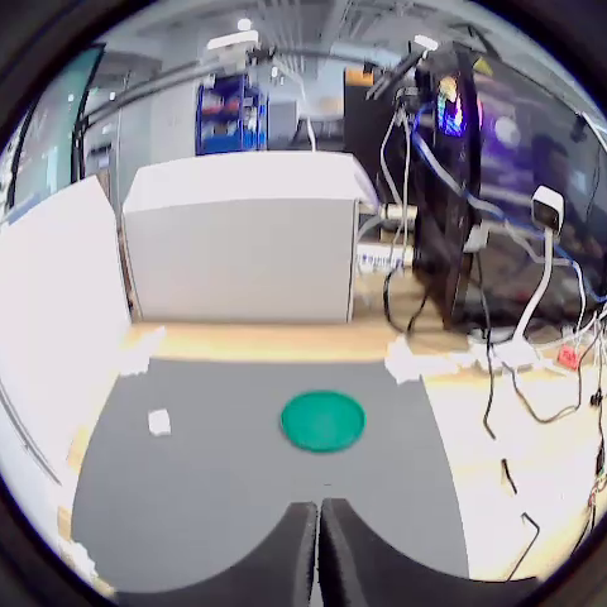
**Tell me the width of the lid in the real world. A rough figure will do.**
9cm.

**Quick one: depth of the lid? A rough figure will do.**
35cm.

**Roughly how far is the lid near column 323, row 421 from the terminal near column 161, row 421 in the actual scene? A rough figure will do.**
18cm.

